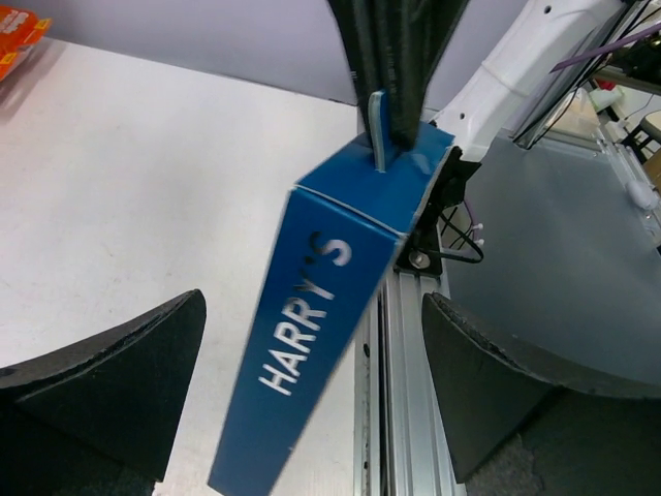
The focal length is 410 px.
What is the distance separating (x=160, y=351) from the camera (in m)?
0.109

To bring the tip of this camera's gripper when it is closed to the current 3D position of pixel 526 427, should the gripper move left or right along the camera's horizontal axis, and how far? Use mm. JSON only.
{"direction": "right", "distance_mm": 41}

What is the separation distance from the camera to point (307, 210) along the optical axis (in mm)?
112

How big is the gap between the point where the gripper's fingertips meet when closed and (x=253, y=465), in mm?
96

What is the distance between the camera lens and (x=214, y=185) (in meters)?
0.555

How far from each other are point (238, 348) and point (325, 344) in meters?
0.323

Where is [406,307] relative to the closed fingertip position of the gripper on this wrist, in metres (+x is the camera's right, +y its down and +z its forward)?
(0.104, 0.052, 0.364)

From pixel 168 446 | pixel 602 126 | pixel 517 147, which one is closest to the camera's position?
pixel 168 446

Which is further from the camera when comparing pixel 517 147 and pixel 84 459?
pixel 517 147

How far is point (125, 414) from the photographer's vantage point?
0.091m

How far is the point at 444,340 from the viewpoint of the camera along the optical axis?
0.403ft

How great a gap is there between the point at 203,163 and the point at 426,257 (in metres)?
0.337

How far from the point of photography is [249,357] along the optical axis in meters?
0.153

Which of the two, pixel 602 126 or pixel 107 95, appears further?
pixel 602 126

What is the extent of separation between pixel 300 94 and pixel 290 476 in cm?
60.0

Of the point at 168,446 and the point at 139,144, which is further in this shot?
the point at 139,144

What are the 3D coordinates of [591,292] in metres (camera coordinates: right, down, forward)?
(0.395, 0.060, 0.604)

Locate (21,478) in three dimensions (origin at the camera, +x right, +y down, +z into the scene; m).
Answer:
(-0.049, 0.036, 0.064)

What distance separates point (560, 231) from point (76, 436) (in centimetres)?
73.7

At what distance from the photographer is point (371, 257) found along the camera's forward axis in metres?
0.111

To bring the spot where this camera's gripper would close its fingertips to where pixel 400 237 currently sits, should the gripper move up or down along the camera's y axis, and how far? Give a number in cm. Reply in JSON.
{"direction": "up", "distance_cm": 2.1}

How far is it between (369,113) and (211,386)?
354 millimetres

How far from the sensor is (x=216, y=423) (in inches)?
15.22

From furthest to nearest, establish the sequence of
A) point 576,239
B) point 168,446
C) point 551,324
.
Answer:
1. point 576,239
2. point 551,324
3. point 168,446

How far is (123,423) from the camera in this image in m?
0.090

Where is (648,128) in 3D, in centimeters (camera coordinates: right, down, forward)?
(163.3, -63.3, 205.0)

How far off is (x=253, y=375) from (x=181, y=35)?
733mm
